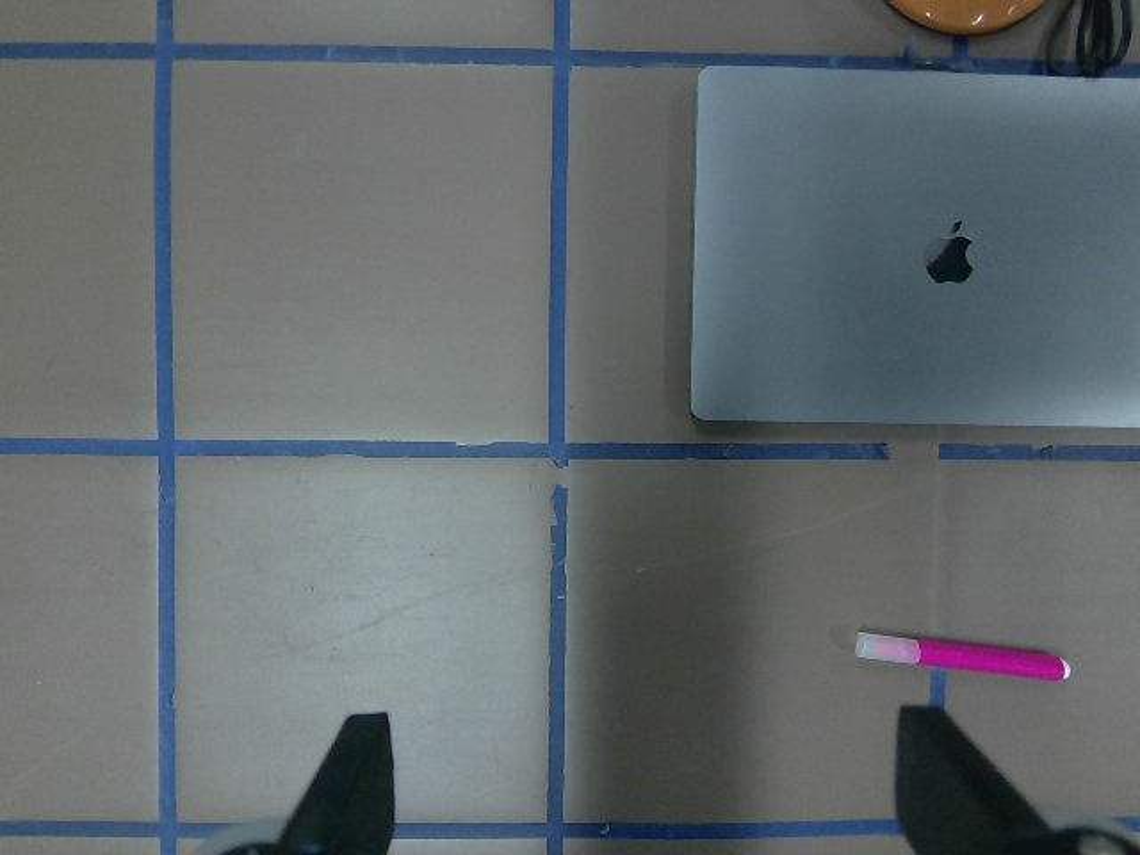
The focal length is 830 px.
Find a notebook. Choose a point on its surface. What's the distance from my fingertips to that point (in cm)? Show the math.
Where the fingertips would meet: at (638, 727), depth ≈ 16.0 cm
Notebook: at (916, 239), depth ≈ 50.2 cm
Ahead = object depth - fingertip depth = 50.2 - 16.0 = 34.2 cm
Right of the fingertips ≈ 19.5 cm
Down from the fingertips ≈ -17.4 cm
Straight-line distance = √(ahead² + right² + down²) = √(34.2² + 19.5² + (-17.4)²) = 43.0 cm
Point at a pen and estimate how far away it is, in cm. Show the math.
Pixel: (887, 649)
Edges: (857, 644), (1070, 669)
Span in pixels = √((1070 - 857)² + (669 - 644)²) = 214 px
Real span ≈ 13.3 cm
Depth = focal length · real span / span in pixels = 830 · 13.3 / 214 = 51.6 cm
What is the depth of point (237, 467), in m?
0.507
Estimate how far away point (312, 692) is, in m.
0.513
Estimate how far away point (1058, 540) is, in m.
0.520
